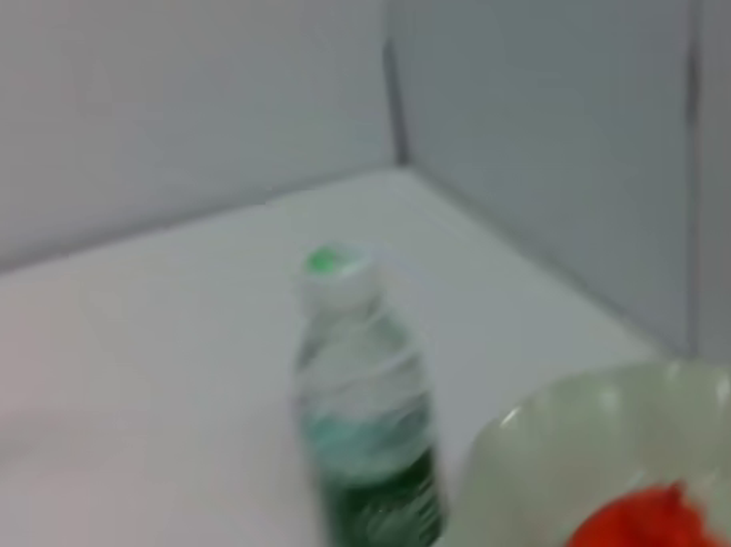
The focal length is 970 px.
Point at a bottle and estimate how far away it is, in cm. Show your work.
Pixel: (365, 411)
Edges: (297, 412), (430, 396)
Size in the image = sqrt((430 - 297)^2 + (412 - 396)^2) = 134 px
Real size: about 5.8 cm
Depth = focal length * real size / size in the image = 970 * 5.8 / 134 = 42.0 cm
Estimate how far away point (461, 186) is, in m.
0.819
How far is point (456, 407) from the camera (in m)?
0.580
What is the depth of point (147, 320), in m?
0.691
